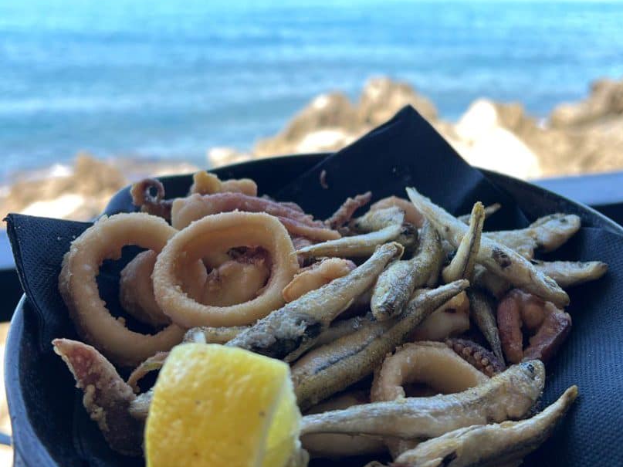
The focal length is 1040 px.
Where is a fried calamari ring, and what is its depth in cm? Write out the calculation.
Pixel: (88, 289)
Opposite edges: (108, 218), (120, 364)
Size in pixels = √((120 − 108)² + (364 − 218)²) = 146 px
Actual size ≈ 5.5 cm
Distance = focal length × actual size / size in pixels = 1040 × 5.5 / 146 = 39.2 cm
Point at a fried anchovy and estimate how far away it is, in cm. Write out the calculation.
Pixel: (438, 409)
Opposite edges: (303, 434), (542, 388)
Size in pixels = √((542 − 303)² + (434 − 388)²) = 243 px
Actual size ≈ 7.6 cm
Distance = focal length × actual size / size in pixels = 1040 × 7.6 / 243 = 32.5 cm
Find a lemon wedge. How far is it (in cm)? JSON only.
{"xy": [228, 447], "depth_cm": 27.1}
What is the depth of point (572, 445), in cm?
33.6
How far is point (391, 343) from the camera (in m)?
0.359
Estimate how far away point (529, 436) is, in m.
0.322
